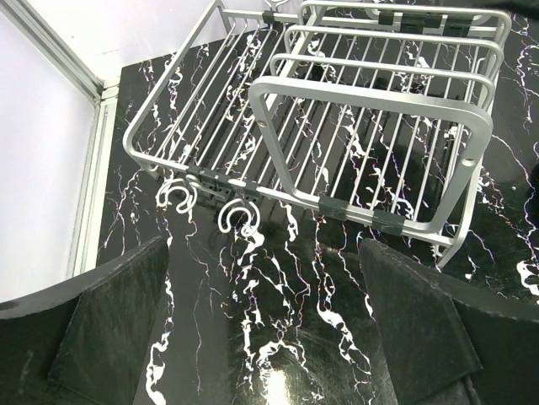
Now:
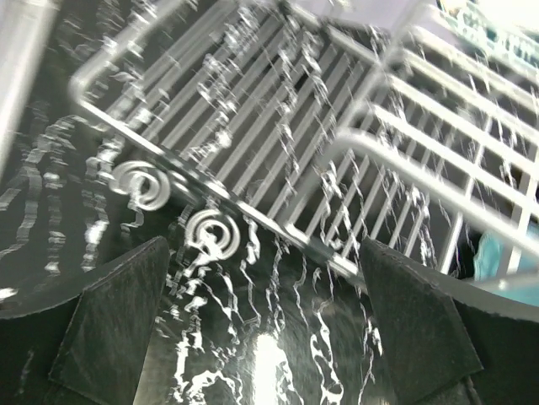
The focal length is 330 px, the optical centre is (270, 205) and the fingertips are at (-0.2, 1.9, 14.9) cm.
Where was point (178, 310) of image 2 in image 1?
[236, 293]
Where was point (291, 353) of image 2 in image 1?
[347, 314]
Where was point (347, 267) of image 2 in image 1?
[363, 213]
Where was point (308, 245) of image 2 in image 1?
[321, 204]
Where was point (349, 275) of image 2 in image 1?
[370, 220]
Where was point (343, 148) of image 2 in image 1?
[258, 94]
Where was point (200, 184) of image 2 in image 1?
[222, 183]
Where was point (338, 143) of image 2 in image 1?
[251, 91]
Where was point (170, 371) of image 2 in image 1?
[239, 346]
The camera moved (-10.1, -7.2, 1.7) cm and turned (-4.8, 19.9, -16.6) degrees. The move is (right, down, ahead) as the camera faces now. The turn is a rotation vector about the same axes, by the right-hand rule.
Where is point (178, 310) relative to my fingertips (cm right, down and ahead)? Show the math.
Same point in image 1: (236, 293)
Lens distortion: small
Without the rotation = (236, 293) rotated by (4.8, -19.9, 16.6) degrees = (91, 240)
Shift in x = 91 - 178 = -87 px
Pixels from centre = 91 - 270 = -179 px
Depth = (focal length * move right - pixels from centre * move ahead) / shift = (330 * (-10.1) - (-179) * 1.7) / (-87) = (-3333 - (-304.3)) / (-87) = -3028.7 / (-87) = 34.8 cm
Right of the camera = (x - centre x) * depth / focal length = (178 - 270) * 34.8 / 330 = -9.7 cm
Down from the camera = (y - centre y) * depth / focal length = (310 - 205) * 34.8 / 330 = 11.1 cm
Offset = (right, down, depth) - fingertips = (-9.7, 11.1, 34.8) - (-0.2, 1.9, 14.9) = (-9.5, 9.2, 19.9) cm
Would the fingertips close on that exact spot? no
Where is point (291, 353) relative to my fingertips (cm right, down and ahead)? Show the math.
Same point in image 1: (347, 314)
Lens distortion: small
Without the rotation = (347, 314) rotated by (4.8, -19.9, 16.6) degrees = (202, 284)
Shift in x = 202 - 291 = -89 px
Pixels from centre = 202 - 270 = -68 px
Depth = (focal length * move right - pixels from centre * move ahead) / shift = (330 * (-10.1) - (-68) * 1.7) / (-89) = (-3333 - (-115.6)) / (-89) = -3217.4 / (-89) = 36.2 cm
Right of the camera = (x - centre x) * depth / focal length = (291 - 270) * 36.2 / 330 = 2.3 cm
Down from the camera = (y - centre y) * depth / focal length = (353 - 205) * 36.2 / 330 = 16.2 cm
Offset = (right, down, depth) - fingertips = (2.3, 16.2, 36.2) - (-0.2, 1.9, 14.9) = (2.5, 14.3, 21.3) cm
Would the fingertips close on that exact spot? no
